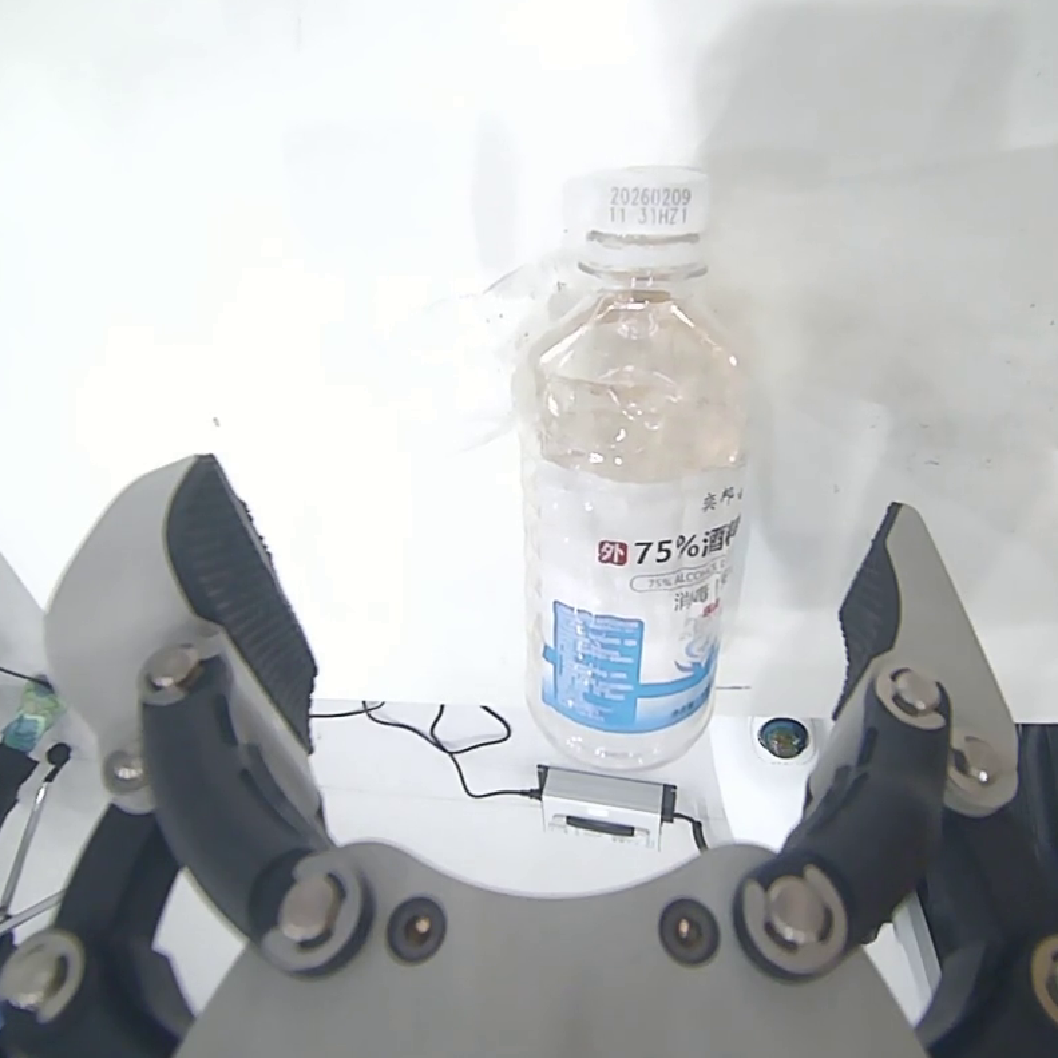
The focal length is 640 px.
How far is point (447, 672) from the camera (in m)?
0.30
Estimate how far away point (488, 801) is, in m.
1.39
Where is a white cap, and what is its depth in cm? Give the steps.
Pixel: (644, 201)
Opposite edges: (593, 201), (708, 201)
Size in pixels = 708 - 593 = 115 px
Actual size ≈ 2.6 cm
Distance = focal length · actual size / size in pixels = 640 · 2.6 / 115 = 14.5 cm
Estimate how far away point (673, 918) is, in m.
0.06
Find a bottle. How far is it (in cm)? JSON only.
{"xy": [631, 401], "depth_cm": 15.6}
